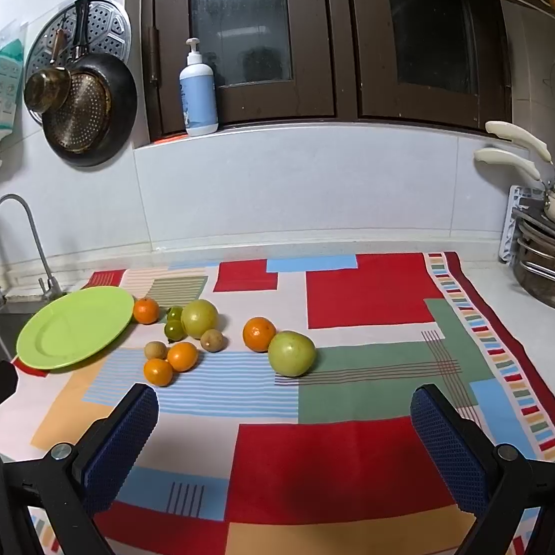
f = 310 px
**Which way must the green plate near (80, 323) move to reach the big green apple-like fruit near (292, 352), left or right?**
right

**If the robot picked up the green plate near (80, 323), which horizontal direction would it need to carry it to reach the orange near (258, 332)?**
right

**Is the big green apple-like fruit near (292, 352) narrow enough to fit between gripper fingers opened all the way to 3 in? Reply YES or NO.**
YES

